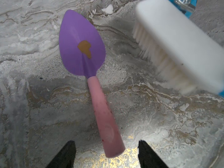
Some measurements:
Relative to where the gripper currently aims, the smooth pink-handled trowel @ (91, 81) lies 2.4 centimetres left and 2.7 centimetres up.
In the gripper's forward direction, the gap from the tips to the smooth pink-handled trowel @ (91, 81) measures 8.1 centimetres.
